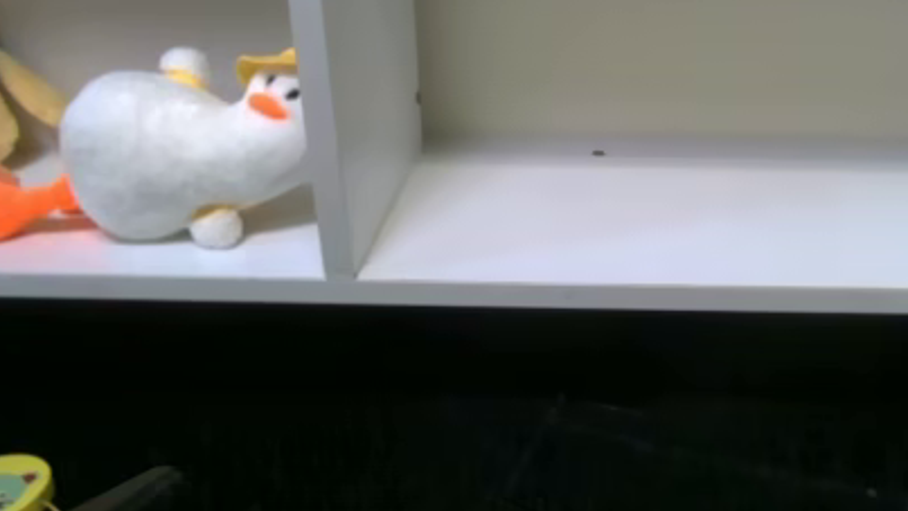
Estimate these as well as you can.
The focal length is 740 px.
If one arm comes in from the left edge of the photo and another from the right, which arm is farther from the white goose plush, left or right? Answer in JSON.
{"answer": "right"}

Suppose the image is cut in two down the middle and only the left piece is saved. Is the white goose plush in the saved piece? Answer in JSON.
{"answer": "yes"}

